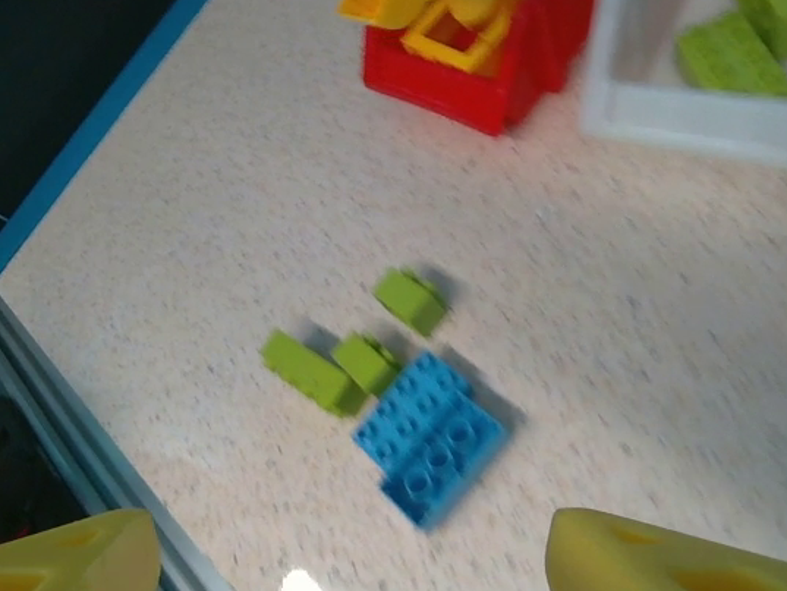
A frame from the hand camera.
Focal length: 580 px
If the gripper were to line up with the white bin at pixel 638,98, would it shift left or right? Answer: right
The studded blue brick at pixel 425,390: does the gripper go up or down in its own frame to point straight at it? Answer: down
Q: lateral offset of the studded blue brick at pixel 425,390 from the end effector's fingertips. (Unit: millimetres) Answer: 41 millimetres to the right
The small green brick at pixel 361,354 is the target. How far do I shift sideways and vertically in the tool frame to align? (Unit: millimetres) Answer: 8 millimetres to the right and 81 millimetres down
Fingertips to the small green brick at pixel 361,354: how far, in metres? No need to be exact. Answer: approximately 0.22 metres
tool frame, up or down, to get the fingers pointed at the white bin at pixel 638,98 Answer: up
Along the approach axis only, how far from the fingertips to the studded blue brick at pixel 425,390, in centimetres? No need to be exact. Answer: approximately 19 centimetres
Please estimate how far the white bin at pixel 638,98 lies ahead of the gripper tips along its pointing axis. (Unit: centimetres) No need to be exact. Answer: approximately 24 centimetres
